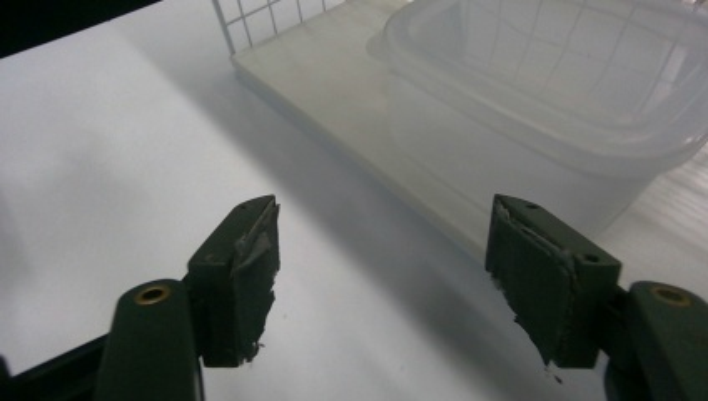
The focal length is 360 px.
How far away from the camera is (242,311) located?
2.83 inches

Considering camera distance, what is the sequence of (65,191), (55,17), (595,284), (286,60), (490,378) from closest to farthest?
1. (595,284)
2. (490,378)
3. (65,191)
4. (286,60)
5. (55,17)

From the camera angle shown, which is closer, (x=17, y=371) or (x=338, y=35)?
(x=17, y=371)

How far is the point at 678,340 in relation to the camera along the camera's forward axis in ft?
0.179

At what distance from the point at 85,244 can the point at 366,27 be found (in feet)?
0.799

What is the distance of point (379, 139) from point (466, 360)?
0.401ft

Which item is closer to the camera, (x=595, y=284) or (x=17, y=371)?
(x=595, y=284)

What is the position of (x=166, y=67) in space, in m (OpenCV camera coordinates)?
(-0.154, -0.109, 0.296)

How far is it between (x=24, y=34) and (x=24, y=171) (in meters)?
0.228

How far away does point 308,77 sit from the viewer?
252 millimetres

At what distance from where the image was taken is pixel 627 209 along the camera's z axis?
17.0 cm

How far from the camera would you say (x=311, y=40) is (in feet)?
0.923

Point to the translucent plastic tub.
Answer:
(533, 92)

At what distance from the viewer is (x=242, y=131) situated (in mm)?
245

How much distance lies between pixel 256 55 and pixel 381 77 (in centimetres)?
9.9

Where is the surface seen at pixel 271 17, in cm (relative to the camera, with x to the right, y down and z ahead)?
(-7.3, -16.3, 32.2)

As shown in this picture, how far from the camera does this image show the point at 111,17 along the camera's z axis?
0.380m

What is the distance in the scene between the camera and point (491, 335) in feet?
0.511
